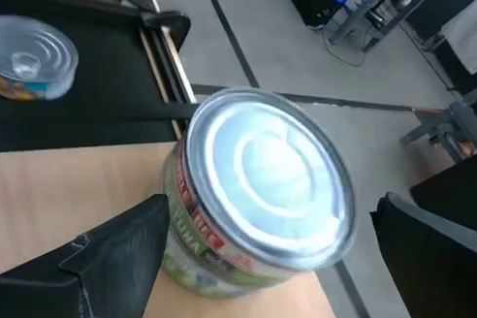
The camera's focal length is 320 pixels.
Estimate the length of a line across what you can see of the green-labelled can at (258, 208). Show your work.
Physical size ≈ 8.7 cm
Edge pixels: (258, 288), (260, 91)
Apparent size = √((260 - 258)² + (288 - 91)²) = 197 px
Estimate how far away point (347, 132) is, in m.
2.24
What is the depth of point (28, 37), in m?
0.31
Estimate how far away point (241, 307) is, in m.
0.16
